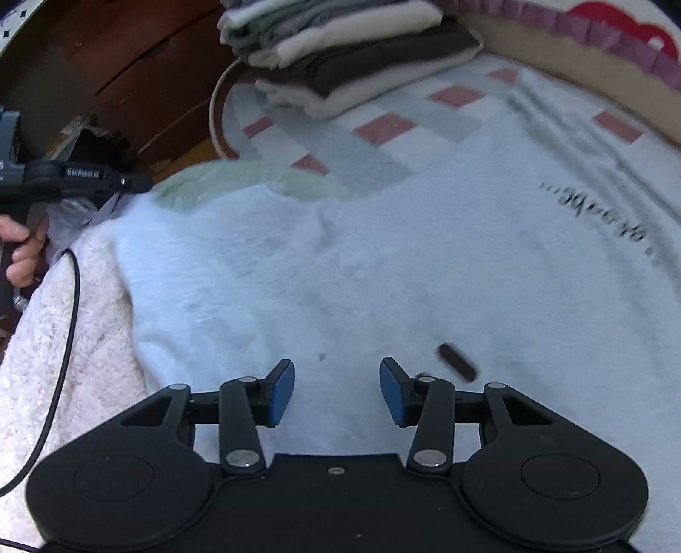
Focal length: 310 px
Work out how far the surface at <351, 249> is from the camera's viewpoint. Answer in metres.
0.247 metres.
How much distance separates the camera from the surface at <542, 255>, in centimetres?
19.4 centimetres.
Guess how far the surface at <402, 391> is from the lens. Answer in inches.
3.9 inches.
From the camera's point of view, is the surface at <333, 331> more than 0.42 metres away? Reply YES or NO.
NO.
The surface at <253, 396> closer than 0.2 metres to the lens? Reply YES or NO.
YES.
